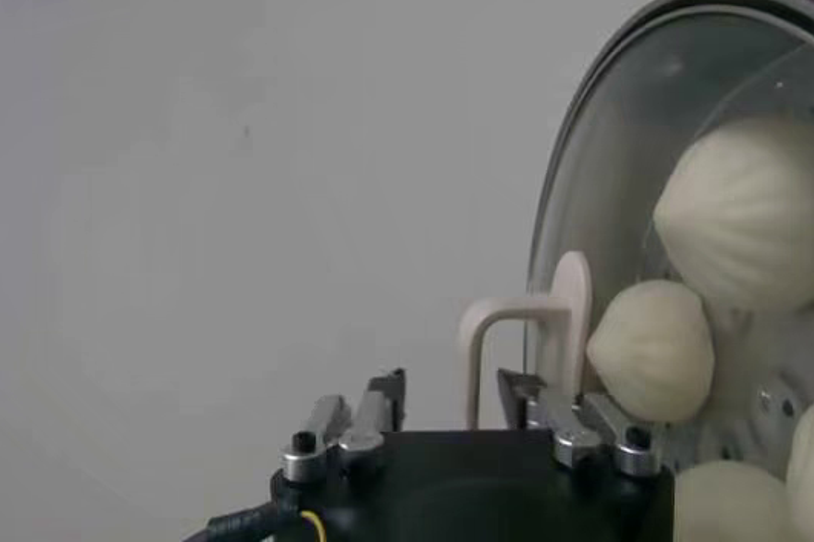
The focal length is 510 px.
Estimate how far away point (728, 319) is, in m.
0.240
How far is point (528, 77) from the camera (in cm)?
47.7
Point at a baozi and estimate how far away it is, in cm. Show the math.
Pixel: (759, 205)
Endpoints: (735, 306), (782, 119)
Size in pixels = √((782 - 735)² + (306 - 119)²) = 193 px
Actual size ≈ 7.4 cm
Distance from the camera = focal length × actual size / size in pixels = 510 × 7.4 / 193 = 19.6 cm
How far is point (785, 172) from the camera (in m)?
0.178
